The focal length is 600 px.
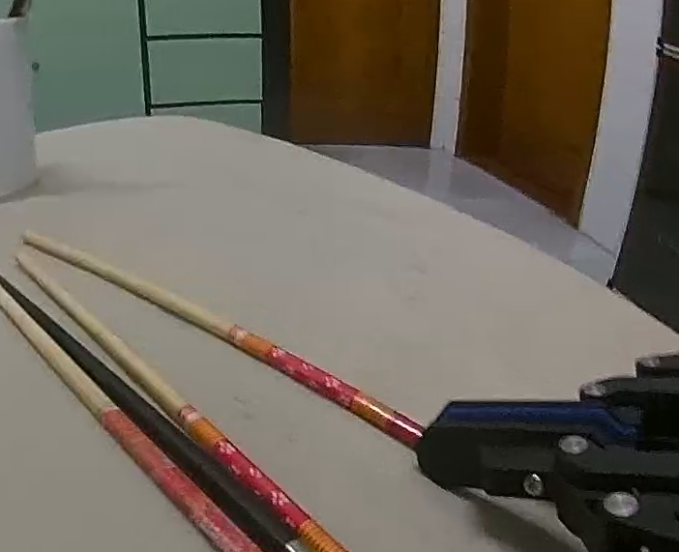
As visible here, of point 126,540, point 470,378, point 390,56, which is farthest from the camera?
point 390,56

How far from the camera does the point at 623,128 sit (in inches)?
73.56

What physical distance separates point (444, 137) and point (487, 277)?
266.6 centimetres

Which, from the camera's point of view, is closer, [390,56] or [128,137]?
[128,137]

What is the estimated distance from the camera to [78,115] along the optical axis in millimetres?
1716

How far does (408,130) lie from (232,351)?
274.6 centimetres

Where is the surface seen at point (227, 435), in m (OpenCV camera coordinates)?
(-0.032, 0.047, 0.167)

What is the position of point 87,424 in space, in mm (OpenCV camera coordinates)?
(-75, 43, 161)

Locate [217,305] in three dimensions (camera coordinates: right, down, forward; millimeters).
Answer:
(-49, 12, 234)

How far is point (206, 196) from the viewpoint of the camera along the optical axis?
35.3 centimetres

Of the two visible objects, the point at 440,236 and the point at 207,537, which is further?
the point at 440,236

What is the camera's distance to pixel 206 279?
0.254 metres

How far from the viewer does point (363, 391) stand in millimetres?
196

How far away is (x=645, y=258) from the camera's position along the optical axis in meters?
1.397

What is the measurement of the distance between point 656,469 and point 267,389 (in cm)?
12.3

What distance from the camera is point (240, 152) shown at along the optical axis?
459mm

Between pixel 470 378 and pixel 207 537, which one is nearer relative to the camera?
pixel 207 537

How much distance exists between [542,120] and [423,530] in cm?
253.5

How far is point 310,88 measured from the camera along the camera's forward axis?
2.537 m

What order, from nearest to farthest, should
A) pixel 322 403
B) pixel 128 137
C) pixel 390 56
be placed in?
pixel 322 403
pixel 128 137
pixel 390 56

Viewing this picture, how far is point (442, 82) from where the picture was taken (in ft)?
8.963

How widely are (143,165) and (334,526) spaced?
0.333 metres

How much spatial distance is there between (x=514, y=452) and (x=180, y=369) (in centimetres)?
11.2
